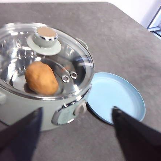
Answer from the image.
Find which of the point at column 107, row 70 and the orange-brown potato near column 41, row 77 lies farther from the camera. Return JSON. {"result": "point at column 107, row 70"}
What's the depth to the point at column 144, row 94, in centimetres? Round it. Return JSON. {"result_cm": 59}
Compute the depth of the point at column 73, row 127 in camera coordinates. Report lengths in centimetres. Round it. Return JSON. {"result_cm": 42}
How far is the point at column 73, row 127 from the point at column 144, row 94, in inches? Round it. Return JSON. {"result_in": 12}
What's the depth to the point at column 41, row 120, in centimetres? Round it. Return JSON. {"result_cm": 13}
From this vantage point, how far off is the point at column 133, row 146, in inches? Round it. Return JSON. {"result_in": 4}
